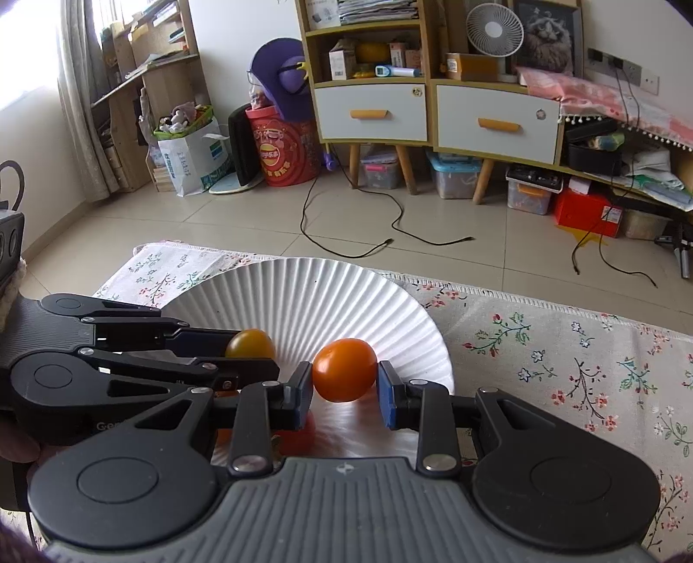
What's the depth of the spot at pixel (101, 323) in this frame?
I'd estimate 138 mm.
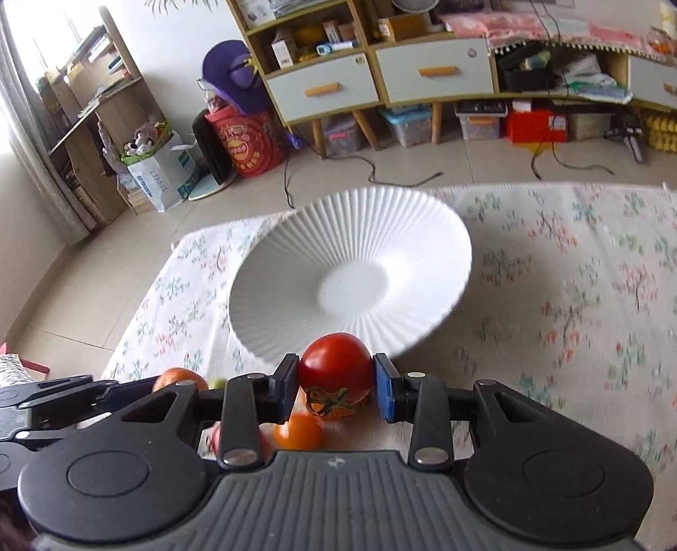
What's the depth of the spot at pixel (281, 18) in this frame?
I'd estimate 784 mm.
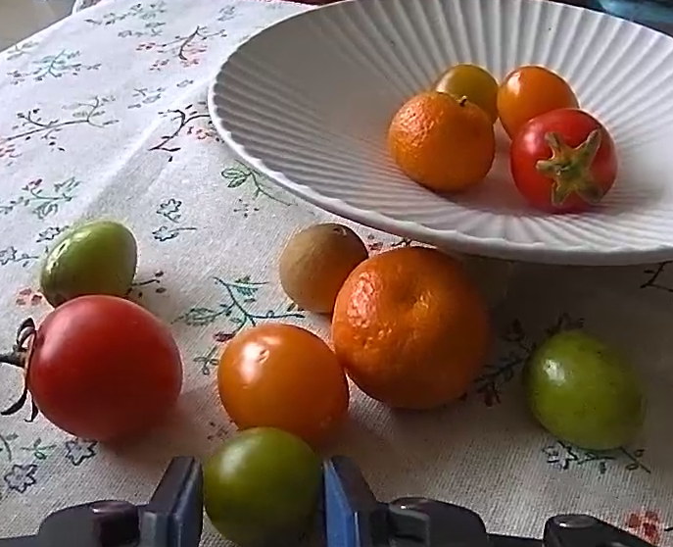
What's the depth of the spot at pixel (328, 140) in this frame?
I'd estimate 246 mm.
